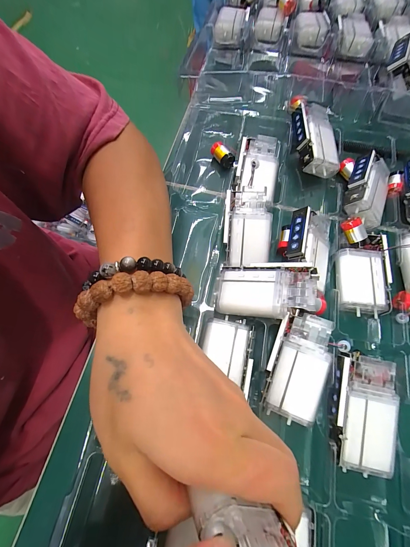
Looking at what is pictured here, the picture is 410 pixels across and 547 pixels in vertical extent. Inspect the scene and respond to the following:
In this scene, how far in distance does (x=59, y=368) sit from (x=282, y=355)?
29.9 centimetres

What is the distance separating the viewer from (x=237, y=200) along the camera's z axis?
0.235m

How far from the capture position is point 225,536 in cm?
10.6

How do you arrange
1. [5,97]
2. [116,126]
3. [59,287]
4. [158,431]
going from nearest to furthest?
1. [158,431]
2. [5,97]
3. [116,126]
4. [59,287]

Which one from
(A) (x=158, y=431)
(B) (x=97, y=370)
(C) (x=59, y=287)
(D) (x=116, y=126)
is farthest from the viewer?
(C) (x=59, y=287)

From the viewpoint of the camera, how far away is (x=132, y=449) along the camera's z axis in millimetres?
116

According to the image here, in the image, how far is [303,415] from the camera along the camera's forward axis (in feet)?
0.620

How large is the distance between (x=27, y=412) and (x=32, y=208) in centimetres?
26.0

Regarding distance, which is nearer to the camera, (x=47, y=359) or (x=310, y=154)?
(x=310, y=154)

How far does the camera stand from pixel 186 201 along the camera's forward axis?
27.9 centimetres

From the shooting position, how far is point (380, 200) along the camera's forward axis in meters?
0.248

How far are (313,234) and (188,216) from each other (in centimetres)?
13.2

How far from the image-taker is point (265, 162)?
0.871 ft

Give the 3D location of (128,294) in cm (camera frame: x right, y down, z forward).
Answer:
(-4.5, 1.2, 15.1)

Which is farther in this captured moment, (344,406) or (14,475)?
(14,475)

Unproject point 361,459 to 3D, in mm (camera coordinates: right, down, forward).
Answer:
(111, 132, 182)

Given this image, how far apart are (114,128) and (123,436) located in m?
0.231

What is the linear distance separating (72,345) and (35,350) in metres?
0.051

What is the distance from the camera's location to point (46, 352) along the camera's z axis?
1.065 ft

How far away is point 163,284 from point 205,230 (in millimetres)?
140

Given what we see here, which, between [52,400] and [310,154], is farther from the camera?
[52,400]

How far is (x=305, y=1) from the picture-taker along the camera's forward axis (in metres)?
0.353

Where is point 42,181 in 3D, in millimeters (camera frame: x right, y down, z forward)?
(-139, -79, 220)
